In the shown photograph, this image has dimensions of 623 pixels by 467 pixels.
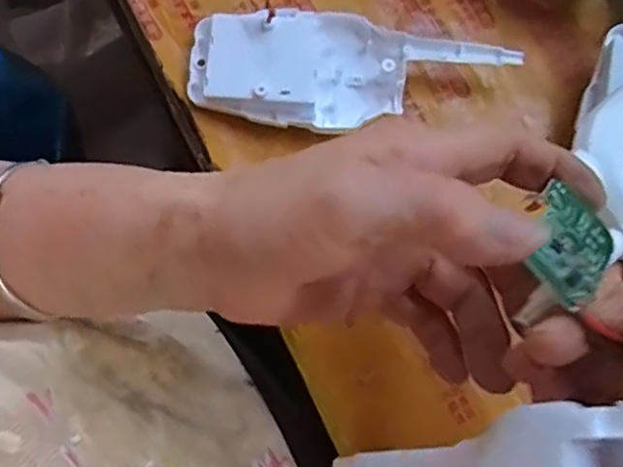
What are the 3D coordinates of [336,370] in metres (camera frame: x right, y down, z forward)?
(0.012, 0.066, 0.318)

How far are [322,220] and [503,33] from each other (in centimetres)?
23.3

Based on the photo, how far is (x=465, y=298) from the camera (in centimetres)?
25.5

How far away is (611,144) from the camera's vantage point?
255mm

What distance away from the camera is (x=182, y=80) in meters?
0.339

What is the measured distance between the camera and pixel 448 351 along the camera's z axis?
10.40 inches

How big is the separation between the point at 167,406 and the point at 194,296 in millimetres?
83

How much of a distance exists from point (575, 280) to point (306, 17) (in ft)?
0.641

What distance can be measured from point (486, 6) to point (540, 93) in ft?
0.189

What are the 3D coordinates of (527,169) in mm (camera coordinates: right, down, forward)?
(76, -23, 240)

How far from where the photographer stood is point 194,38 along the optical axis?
340mm

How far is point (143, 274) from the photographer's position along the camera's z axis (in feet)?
0.756

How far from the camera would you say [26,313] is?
0.259m

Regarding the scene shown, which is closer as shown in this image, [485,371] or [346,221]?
[346,221]

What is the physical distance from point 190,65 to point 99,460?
0.200 meters

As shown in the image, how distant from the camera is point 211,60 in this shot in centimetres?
33.1

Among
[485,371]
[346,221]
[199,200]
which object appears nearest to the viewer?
[346,221]

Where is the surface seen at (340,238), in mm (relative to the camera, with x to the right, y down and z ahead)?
(8, 1, 194)

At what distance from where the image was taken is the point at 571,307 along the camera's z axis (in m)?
0.216

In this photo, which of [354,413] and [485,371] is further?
[354,413]

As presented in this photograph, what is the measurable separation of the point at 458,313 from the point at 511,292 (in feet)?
0.070

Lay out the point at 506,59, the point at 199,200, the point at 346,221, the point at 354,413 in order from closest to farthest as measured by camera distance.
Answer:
the point at 346,221 < the point at 199,200 < the point at 354,413 < the point at 506,59

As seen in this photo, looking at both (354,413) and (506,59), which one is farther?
(506,59)
